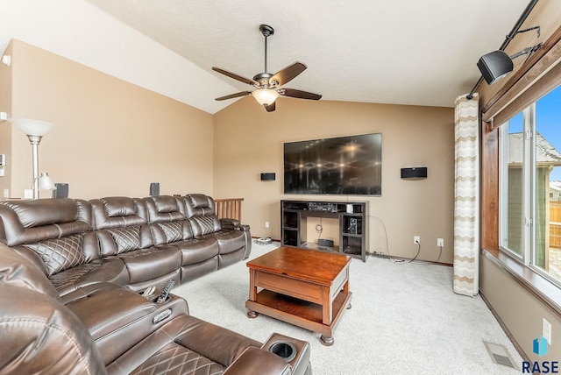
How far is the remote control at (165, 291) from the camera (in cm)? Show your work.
Edge pixels: (174, 280), (158, 303)
Physical span across the view ≈ 16.9 cm
Span in the image = √((174 − 158)² + (303 − 280)²) = 28 px
Focal length ≈ 240 px
Distance = focal length × physical span / span in the image = 240 × 16.9 / 28 = 144.9 cm
